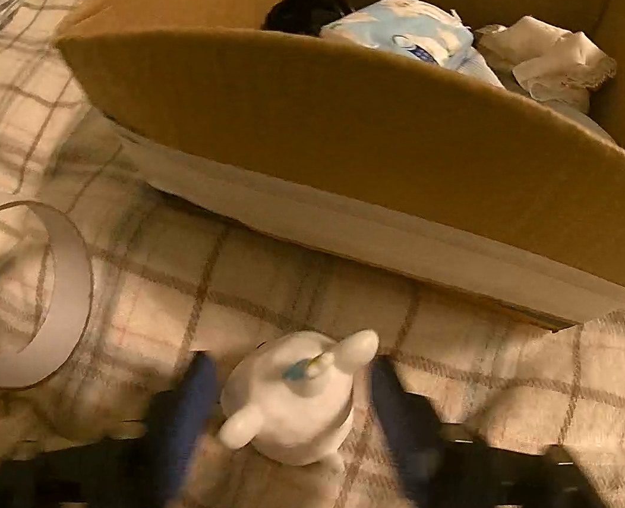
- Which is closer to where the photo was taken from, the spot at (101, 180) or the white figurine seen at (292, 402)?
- The white figurine seen at (292, 402)
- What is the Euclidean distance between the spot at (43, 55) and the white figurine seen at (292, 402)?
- 32.1 cm
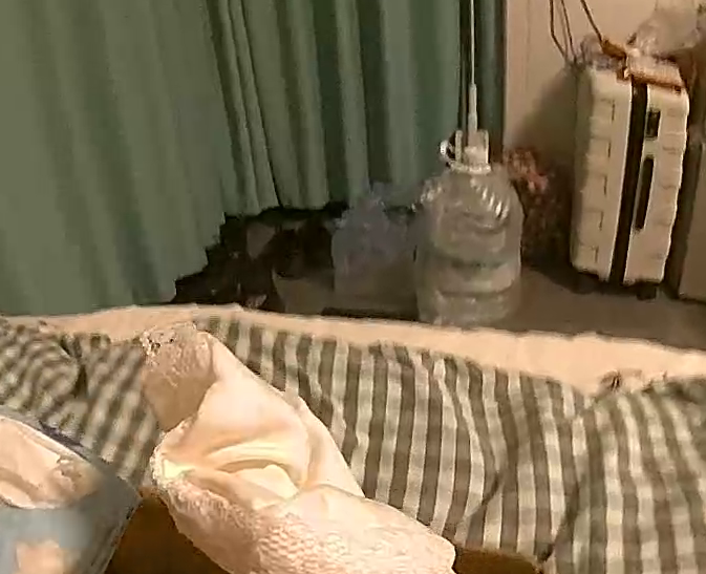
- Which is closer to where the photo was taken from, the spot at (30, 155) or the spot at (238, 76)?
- The spot at (30, 155)
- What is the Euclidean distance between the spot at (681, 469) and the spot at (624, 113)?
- 150.9 cm
